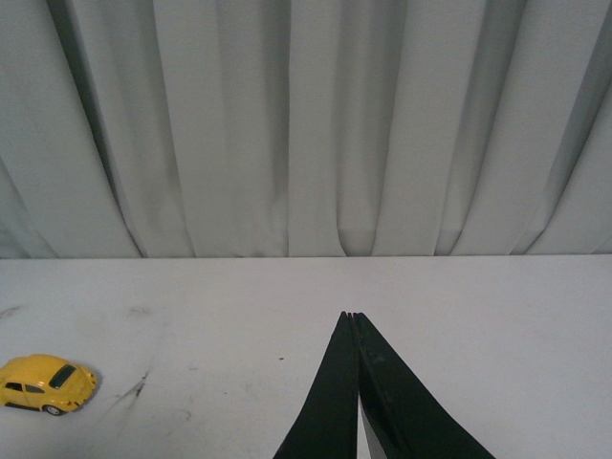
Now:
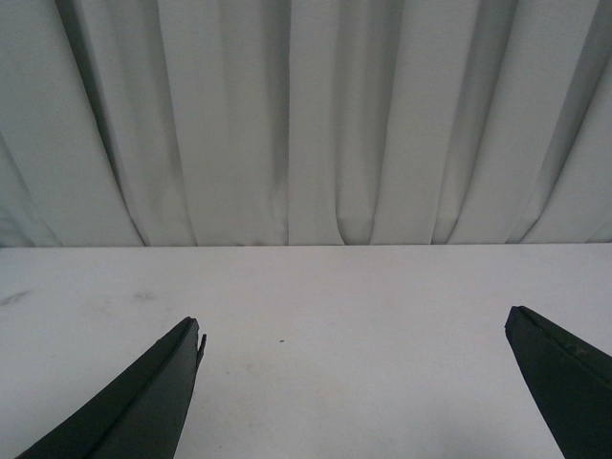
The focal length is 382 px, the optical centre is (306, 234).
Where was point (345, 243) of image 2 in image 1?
[347, 255]
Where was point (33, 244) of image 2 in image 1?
[29, 255]
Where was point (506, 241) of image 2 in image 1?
[511, 252]
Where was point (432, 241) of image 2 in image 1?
[435, 253]
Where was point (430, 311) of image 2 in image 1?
[435, 326]
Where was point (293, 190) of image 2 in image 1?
[293, 202]
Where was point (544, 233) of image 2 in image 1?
[550, 244]
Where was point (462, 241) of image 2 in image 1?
[466, 252]
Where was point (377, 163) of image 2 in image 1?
[379, 174]
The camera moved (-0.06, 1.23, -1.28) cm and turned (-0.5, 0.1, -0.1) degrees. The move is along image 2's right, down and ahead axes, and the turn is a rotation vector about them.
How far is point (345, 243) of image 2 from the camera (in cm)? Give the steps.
In image 1: (347, 255)
Lens distortion: small
With the camera's turn undone = (347, 255) rotated by (0.5, -0.1, 0.1) degrees = (346, 252)
Disparity in y = 252 - 243 = 9 px, too small to triangulate
Depth by eye ~ 61.2 cm
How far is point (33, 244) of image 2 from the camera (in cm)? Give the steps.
In image 1: (29, 255)
Lens distortion: small
With the camera's turn undone = (29, 255) rotated by (0.5, -0.1, 0.1) degrees = (28, 251)
Disparity in y = 251 - 244 = 7 px, too small to triangulate
Depth by eye ~ 61.6 cm
